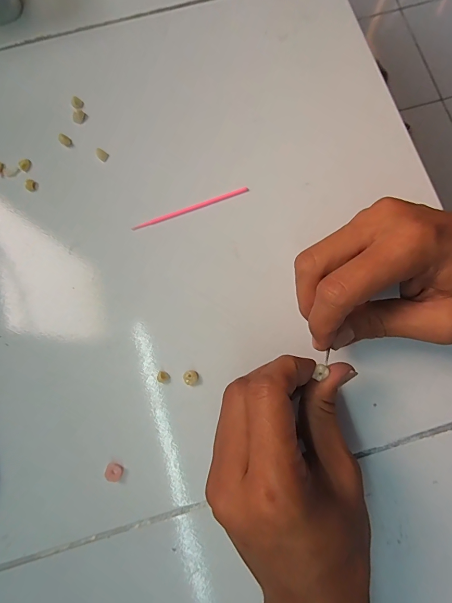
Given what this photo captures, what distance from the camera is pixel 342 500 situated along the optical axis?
0.169 m

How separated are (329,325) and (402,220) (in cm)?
6.6

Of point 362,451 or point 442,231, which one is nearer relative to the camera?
point 442,231

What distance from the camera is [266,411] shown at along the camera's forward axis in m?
0.165

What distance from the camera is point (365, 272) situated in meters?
0.175

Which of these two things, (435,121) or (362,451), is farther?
(435,121)

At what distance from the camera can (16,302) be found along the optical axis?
0.655 m

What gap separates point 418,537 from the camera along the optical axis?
22.5cm

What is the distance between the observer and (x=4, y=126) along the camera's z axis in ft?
1.445

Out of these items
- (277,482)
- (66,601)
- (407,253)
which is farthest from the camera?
(66,601)

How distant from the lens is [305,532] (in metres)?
0.151

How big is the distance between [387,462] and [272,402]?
0.415ft

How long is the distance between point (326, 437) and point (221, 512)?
7.0 cm

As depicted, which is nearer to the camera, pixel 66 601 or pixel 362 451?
pixel 362 451

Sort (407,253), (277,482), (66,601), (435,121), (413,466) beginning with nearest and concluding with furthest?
(277,482) < (407,253) < (413,466) < (66,601) < (435,121)

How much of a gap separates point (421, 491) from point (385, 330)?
0.119m

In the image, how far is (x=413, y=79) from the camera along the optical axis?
1177mm

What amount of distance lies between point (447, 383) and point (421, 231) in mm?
134

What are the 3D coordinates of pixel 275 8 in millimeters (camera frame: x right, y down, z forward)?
(44, -261, 301)

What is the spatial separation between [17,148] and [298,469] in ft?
1.745

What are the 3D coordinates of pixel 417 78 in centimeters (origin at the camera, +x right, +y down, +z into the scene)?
(66.5, -77.1, 117.1)

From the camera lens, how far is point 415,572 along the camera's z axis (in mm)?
220

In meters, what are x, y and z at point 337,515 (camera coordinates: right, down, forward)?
(0.054, 0.103, 0.163)
